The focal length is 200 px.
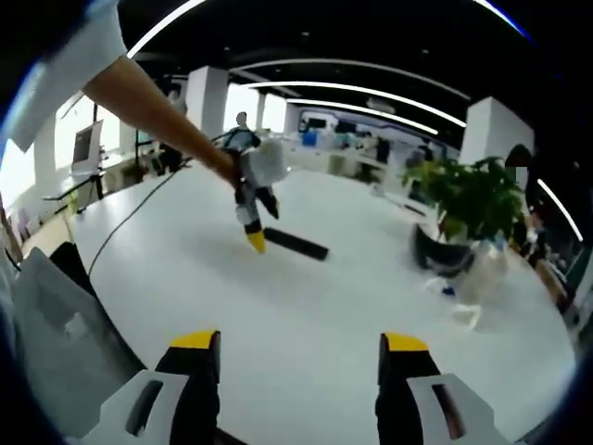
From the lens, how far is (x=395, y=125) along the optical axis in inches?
177.41

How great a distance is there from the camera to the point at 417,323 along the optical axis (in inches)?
10.23

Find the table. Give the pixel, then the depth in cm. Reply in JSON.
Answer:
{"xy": [306, 315], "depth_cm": 26.2}

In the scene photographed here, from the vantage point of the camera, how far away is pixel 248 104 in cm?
455.5

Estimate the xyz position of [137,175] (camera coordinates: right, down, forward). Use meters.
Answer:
(-1.836, -0.722, 1.590)

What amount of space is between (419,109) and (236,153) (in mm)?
6172

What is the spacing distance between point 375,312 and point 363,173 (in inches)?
192.14

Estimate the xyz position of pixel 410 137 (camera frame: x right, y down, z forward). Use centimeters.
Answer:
(325.7, -296.1, 449.9)

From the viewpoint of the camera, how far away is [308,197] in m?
0.70

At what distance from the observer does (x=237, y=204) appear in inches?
12.79

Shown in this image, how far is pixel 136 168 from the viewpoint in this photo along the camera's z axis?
151.6 centimetres

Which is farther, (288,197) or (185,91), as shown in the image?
(185,91)

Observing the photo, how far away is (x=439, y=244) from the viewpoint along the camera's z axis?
0.40 metres

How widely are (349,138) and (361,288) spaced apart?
4744mm

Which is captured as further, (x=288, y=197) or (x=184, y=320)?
(x=288, y=197)

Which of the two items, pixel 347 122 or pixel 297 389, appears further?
pixel 347 122

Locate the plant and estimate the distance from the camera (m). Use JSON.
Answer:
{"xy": [463, 209], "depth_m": 0.335}

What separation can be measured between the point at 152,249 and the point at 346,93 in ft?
20.31

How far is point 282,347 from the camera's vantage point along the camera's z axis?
0.703ft

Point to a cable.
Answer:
[131, 214]
